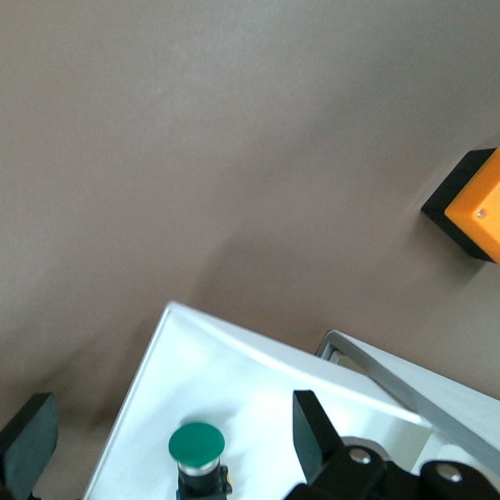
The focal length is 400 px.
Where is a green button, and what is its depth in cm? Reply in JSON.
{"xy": [196, 445], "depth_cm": 26.6}
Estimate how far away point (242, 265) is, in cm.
35.9
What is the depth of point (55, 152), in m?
0.33
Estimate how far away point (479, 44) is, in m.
0.35
